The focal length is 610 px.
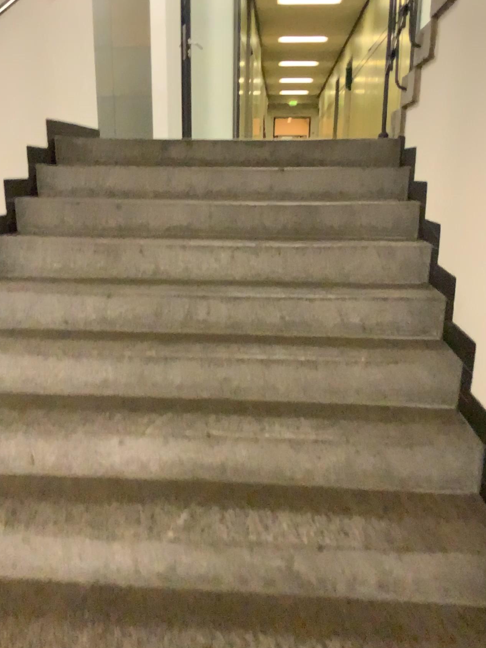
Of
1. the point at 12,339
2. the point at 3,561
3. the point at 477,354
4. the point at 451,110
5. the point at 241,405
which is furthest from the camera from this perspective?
the point at 12,339

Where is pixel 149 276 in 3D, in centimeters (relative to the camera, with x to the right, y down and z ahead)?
(-41, -21, 266)

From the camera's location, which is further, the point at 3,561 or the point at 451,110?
the point at 451,110

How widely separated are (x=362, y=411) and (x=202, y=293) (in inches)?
34.0

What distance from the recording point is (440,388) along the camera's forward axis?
2.09 metres

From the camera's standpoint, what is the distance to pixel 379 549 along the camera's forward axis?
1.62 m

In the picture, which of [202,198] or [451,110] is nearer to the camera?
[451,110]

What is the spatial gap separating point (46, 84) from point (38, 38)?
23 cm

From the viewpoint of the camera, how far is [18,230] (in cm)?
290

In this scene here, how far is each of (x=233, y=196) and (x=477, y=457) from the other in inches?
68.4

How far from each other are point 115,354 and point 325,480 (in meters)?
0.91

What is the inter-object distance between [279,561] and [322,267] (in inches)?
52.9

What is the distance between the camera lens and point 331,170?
3.21 m

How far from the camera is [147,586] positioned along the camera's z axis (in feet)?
5.47

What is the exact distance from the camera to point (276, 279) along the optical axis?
104 inches

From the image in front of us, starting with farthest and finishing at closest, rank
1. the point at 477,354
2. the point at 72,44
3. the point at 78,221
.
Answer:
1. the point at 72,44
2. the point at 78,221
3. the point at 477,354

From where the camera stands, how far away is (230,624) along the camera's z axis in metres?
1.54

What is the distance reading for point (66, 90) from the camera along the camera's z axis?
364 cm

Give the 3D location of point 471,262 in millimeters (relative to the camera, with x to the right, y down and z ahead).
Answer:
(771, -208, 2056)

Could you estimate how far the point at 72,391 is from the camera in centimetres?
210

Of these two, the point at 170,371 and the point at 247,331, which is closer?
the point at 170,371

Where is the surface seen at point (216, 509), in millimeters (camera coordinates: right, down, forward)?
(-79, 543, 1780)

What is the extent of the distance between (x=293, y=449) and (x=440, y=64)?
5.40ft
